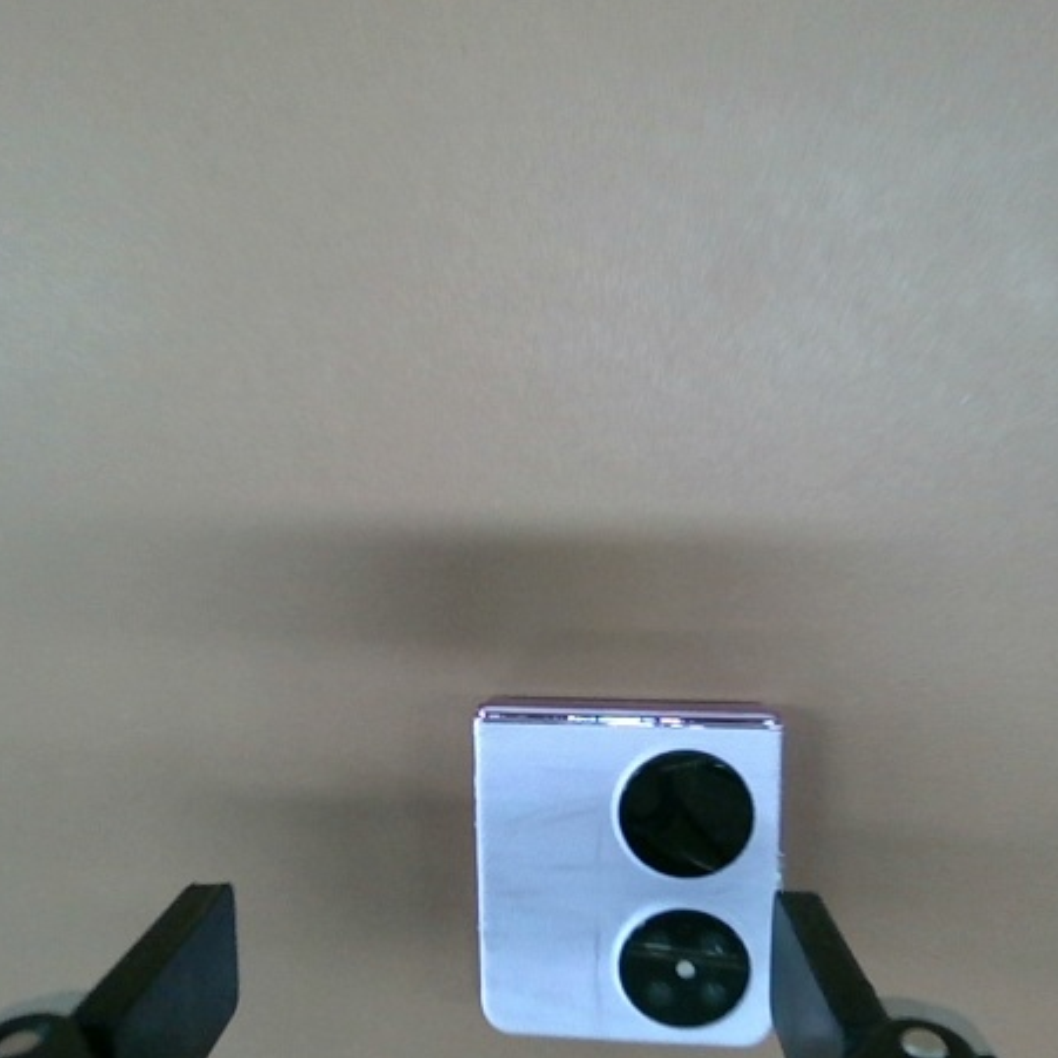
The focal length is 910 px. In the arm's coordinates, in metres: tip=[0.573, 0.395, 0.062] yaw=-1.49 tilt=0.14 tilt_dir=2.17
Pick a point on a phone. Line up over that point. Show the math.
Phone: pixel (625, 873)
Going straight down, the gripper lands at: (547, 793)
Error right in the image ≈ 0.017 m
Error up in the image ≈ -0.019 m
Image right, in the arm's axes = (cos(yaw), sin(yaw)) = (cos(-1.49), sin(-1.49)) = (0.081, -0.997)
Image up, in the arm's axes = (-sin(yaw), cos(yaw)) = (0.997, 0.081)
Move = error right × image right + error up × image up = 0.017 × (0.081, -0.997) + (-0.019) × (0.997, 0.081) = (-0.018, -0.018) m
Target = tip + move = (0.573, 0.395) + (-0.018, -0.018) = (0.555, 0.377) m
Length of the move = √((-0.018)² + (-0.018)²) = 0.025 m
Lined up before the move (within 0.02 m)? 0.025 ≥ 0.02, so no
